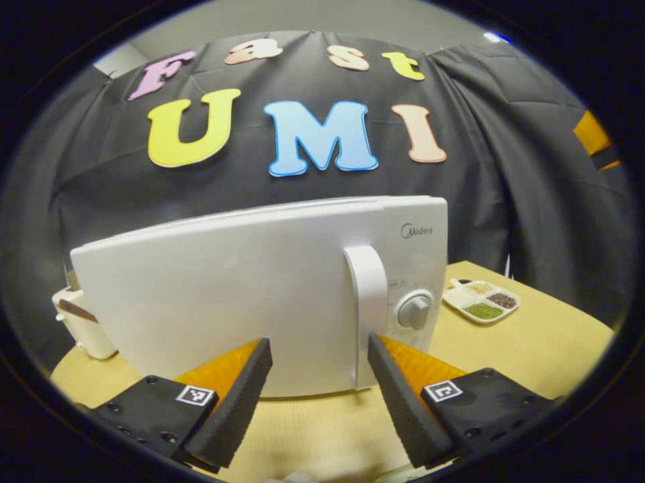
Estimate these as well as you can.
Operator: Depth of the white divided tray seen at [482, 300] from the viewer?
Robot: 36.1 centimetres.
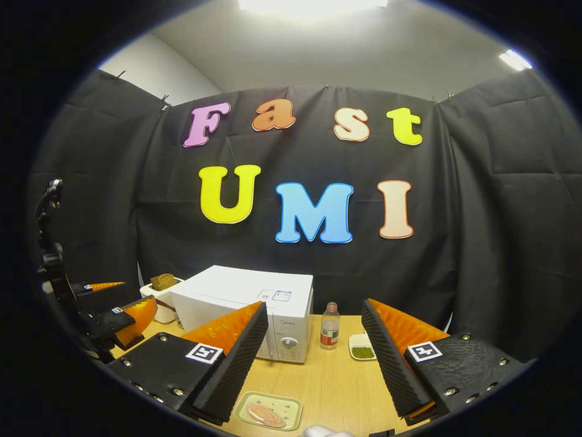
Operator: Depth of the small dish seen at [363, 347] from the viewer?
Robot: 45.7 centimetres.
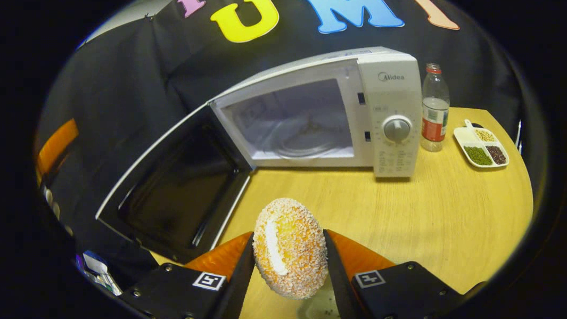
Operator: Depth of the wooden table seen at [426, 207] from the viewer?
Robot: 19.9 centimetres.
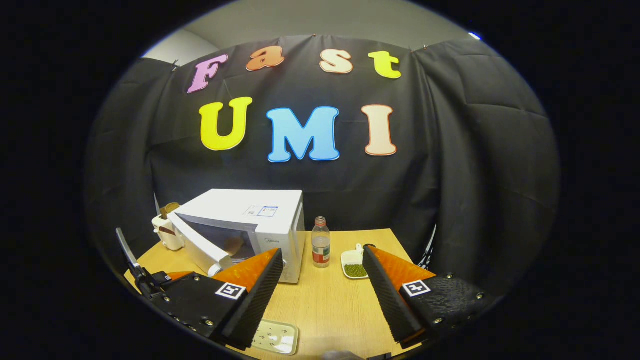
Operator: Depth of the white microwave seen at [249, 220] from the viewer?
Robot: 34.6 centimetres.
